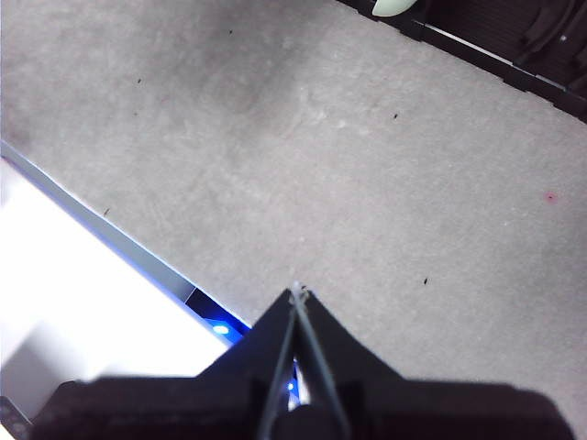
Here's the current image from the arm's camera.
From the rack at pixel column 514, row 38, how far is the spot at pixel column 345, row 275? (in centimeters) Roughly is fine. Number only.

28

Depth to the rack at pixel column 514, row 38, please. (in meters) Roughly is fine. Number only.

0.40

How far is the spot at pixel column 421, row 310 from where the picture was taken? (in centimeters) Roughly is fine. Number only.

38

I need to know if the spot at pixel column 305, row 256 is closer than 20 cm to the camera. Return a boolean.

false

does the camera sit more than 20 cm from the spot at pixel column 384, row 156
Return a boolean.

true

